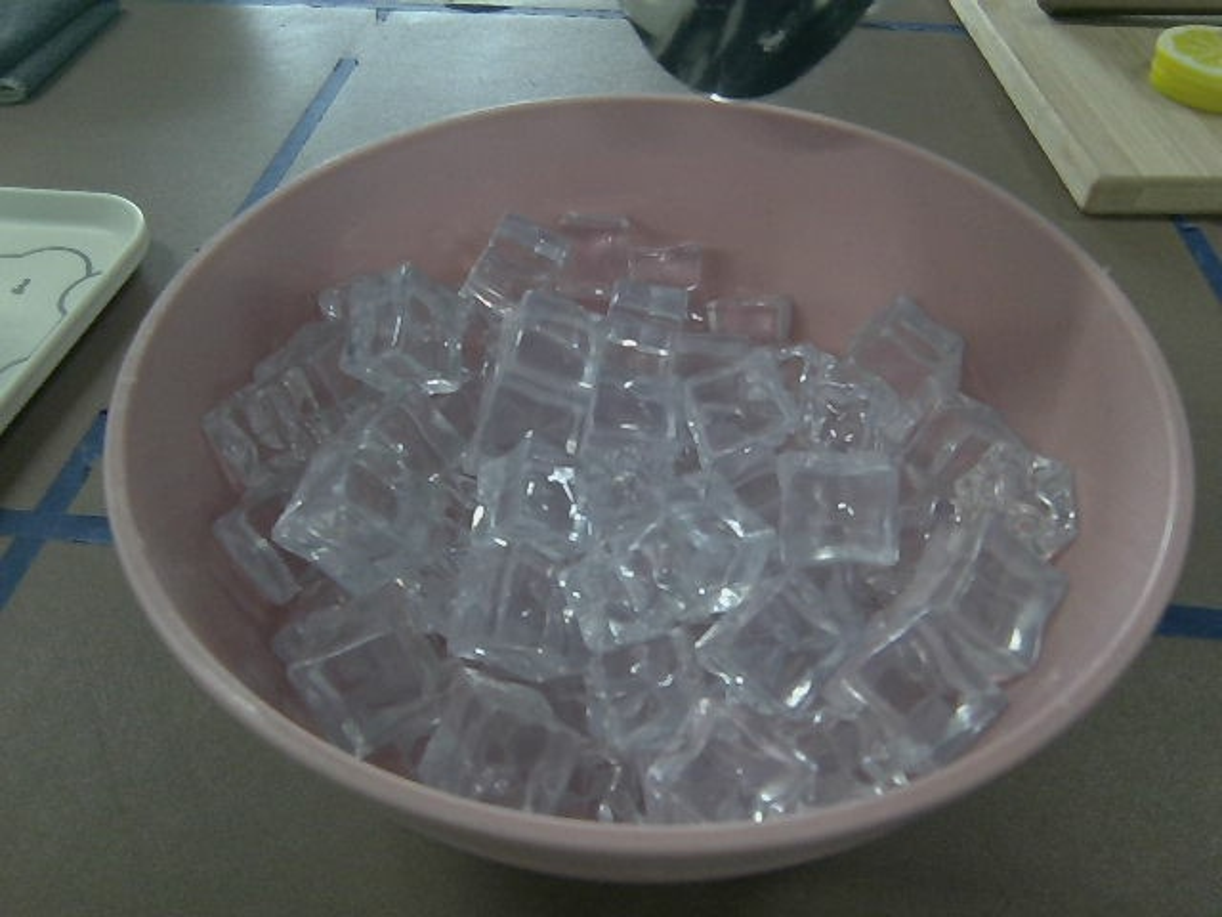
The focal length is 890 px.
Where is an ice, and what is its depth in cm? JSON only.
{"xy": [837, 495], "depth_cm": 19.2}
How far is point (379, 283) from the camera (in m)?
0.226
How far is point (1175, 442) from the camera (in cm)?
16.1
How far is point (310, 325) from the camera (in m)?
0.219
